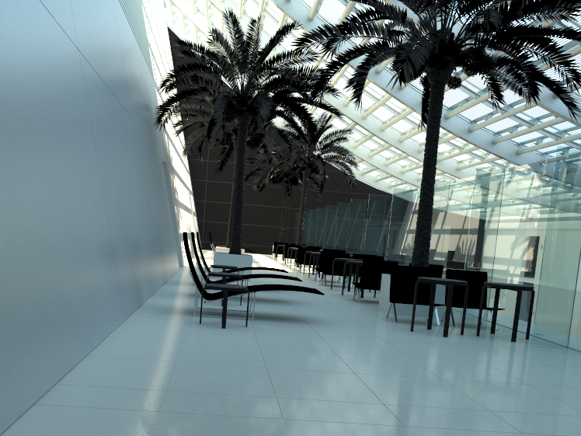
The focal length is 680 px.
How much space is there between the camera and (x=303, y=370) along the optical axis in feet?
19.9

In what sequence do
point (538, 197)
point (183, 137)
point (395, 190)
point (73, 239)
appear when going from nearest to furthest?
point (73, 239) < point (538, 197) < point (395, 190) < point (183, 137)

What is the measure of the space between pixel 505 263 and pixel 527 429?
23.9 ft

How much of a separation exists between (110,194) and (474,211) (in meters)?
6.39

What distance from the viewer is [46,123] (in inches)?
235

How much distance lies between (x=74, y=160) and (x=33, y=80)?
1.26 m

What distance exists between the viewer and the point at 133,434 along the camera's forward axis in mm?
3741

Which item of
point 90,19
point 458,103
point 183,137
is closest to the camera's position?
point 90,19

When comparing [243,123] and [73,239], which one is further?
[243,123]

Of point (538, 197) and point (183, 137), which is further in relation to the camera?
point (183, 137)

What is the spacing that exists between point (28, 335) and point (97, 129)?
16.0ft

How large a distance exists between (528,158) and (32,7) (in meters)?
21.4

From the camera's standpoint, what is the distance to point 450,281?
9.35 m

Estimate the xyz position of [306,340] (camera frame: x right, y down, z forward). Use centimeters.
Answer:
(19, 145, 796)

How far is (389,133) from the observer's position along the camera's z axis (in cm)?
3059

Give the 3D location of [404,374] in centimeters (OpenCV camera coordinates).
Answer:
(107, 147, 626)

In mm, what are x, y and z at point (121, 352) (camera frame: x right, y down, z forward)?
(-1588, 1252, 6202)

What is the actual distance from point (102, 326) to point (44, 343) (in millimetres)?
2170

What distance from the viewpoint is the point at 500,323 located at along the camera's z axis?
11471mm

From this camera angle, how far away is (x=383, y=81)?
2438 centimetres

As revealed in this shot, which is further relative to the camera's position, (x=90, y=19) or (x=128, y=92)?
(x=128, y=92)

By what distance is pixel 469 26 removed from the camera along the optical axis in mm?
13235

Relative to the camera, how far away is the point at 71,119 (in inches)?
283
